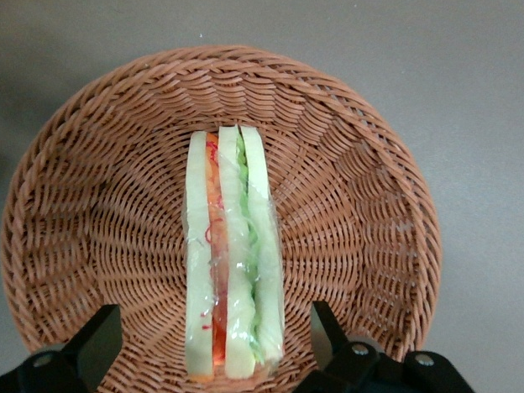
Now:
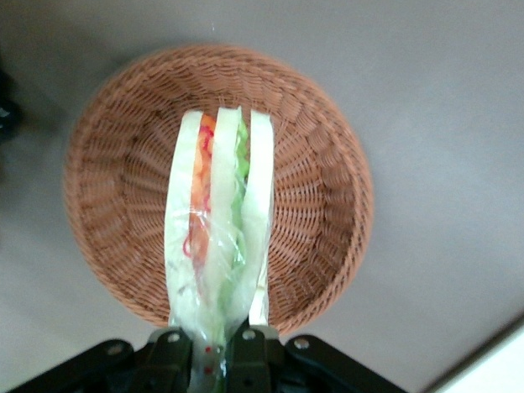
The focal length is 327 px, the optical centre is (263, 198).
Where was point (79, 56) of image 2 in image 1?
[22, 82]
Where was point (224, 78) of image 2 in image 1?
[223, 91]
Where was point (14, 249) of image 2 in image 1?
out of view
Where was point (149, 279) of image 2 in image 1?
[134, 375]
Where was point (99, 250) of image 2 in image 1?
hidden
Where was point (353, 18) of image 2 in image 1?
[377, 9]
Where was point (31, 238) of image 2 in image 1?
out of view
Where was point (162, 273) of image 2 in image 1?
[151, 362]
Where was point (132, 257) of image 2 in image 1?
hidden
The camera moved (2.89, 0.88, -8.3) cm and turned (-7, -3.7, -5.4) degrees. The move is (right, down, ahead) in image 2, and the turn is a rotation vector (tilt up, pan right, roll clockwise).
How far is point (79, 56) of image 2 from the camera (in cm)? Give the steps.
In image 1: (22, 82)
Lens distortion: small
With the camera's turn undone = (22, 82) rotated by (7, 3.7, 5.4) degrees = (55, 19)
Parallax in y = 19 - 56 = -37 px
Pixels from centre = 19 - 198 = -179 px
Depth = (focal length * move down - pixels from centre * move ahead) / parallax = (327 * 0.88 - (-179) * (-8.3)) / (-37) = (287.76 - 1485.7) / (-37) = -1197.94 / (-37) = 32.4 cm
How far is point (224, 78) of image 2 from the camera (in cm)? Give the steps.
In image 1: (223, 91)
Lens distortion: small
With the camera's turn undone = (223, 91) rotated by (7, 3.7, 5.4) degrees = (255, 43)
Parallax in y = 43 - 78 = -35 px
Pixels from centre = 43 - 198 = -155 px
Depth = (focal length * move down - pixels from centre * move ahead) / parallax = (327 * 0.88 - (-155) * (-8.3)) / (-35) = (287.76 - 1286.5) / (-35) = -998.74 / (-35) = 28.5 cm
